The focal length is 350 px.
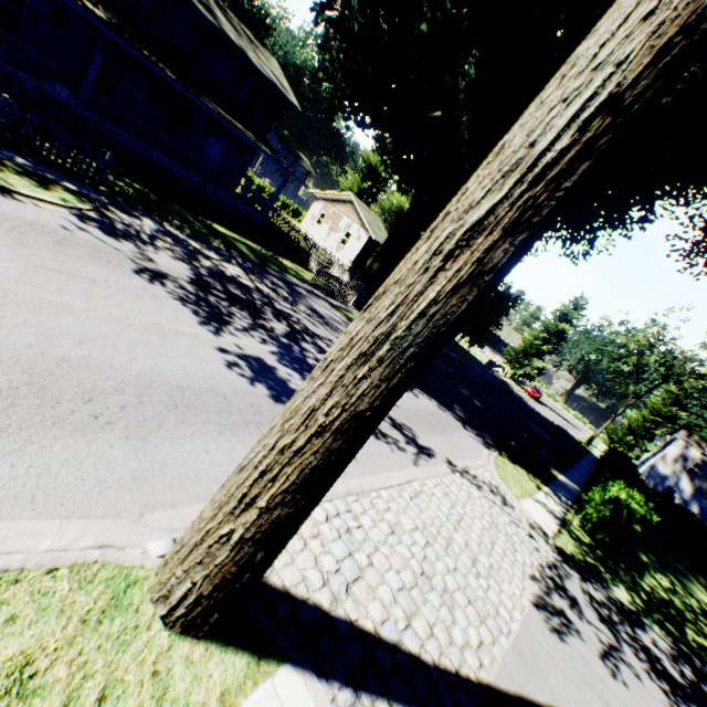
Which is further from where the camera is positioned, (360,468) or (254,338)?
(254,338)

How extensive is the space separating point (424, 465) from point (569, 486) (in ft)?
44.3

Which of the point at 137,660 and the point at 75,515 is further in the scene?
the point at 75,515

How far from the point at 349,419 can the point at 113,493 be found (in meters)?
3.25

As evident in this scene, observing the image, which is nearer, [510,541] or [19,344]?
[19,344]

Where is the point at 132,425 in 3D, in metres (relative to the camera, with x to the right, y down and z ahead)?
(-3.11, 1.02, 4.96)

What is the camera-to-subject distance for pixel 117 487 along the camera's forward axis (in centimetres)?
413

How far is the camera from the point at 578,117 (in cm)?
213

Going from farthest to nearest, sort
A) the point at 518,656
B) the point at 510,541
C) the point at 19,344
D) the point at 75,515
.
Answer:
the point at 510,541
the point at 518,656
the point at 19,344
the point at 75,515

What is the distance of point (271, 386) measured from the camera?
824 centimetres

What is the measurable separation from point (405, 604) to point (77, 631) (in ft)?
13.7

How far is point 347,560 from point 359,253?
1293 inches

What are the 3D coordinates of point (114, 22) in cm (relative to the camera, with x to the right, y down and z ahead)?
(-1059, -1465, 1566)

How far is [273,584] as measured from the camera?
14.1ft

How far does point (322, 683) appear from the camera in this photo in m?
3.74

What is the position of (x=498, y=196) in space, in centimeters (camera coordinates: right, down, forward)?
(94, -101, 228)

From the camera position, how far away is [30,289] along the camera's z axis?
595 centimetres

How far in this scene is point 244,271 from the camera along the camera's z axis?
1438cm

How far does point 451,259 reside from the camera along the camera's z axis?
237cm

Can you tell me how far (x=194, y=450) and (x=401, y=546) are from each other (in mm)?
3950

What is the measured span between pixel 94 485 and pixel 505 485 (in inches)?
482

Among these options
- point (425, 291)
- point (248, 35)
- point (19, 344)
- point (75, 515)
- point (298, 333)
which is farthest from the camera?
point (248, 35)

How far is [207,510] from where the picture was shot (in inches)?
129
